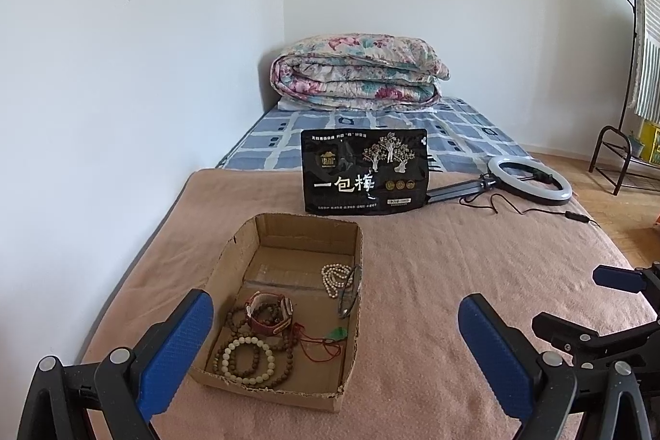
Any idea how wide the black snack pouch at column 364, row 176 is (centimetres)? Around 15.4 cm.
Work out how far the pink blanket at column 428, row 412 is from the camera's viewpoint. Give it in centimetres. Around 24.5 cm.
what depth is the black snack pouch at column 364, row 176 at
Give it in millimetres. Around 534 mm.
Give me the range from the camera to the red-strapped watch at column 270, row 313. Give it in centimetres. Around 34.9 cm.
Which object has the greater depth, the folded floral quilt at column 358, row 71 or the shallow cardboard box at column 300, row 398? The folded floral quilt.
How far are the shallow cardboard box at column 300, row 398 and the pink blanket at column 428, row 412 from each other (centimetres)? Around 13.9 cm.
